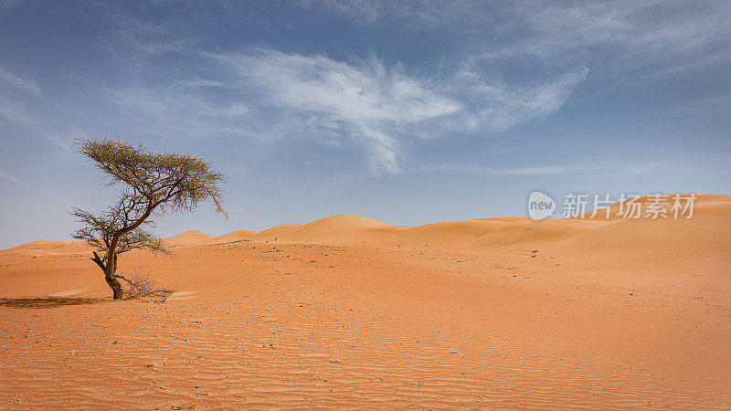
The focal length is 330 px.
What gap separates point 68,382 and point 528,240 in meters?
42.8

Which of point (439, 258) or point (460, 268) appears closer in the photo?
point (460, 268)

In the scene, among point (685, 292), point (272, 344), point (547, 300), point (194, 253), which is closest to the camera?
point (272, 344)

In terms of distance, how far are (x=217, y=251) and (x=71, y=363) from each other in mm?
19098

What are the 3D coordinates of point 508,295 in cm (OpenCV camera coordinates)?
(605, 381, 1411)

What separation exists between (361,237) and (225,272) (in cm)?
4552

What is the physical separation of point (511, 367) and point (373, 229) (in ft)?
204

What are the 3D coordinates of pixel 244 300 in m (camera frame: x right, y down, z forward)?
(-3.85, 3.03, 10.60)

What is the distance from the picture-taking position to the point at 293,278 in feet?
48.3

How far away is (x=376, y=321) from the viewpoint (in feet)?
29.2

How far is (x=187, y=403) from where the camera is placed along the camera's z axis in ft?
14.0

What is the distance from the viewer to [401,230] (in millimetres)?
63531

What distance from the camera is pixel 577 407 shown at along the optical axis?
15.8 feet

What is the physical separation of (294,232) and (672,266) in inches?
2554

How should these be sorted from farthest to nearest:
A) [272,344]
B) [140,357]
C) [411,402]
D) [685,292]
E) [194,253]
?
[194,253], [685,292], [272,344], [140,357], [411,402]

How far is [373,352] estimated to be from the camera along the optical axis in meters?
6.58

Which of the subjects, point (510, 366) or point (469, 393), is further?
point (510, 366)

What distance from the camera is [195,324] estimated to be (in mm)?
7703

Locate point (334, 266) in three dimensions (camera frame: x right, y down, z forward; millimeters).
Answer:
(-1692, 3358, 18438)

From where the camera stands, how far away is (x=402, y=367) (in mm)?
5863

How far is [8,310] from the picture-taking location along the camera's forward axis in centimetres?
962

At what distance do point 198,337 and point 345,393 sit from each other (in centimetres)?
369

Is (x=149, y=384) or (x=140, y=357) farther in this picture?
(x=140, y=357)
